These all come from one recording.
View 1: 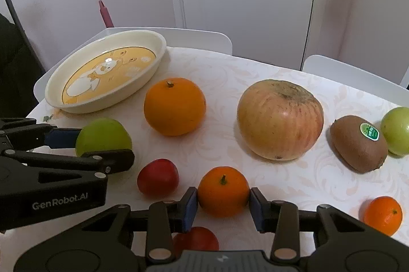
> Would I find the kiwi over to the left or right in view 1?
right
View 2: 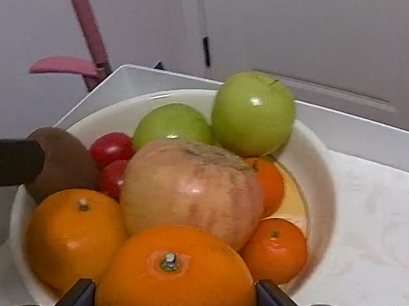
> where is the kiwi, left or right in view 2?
left
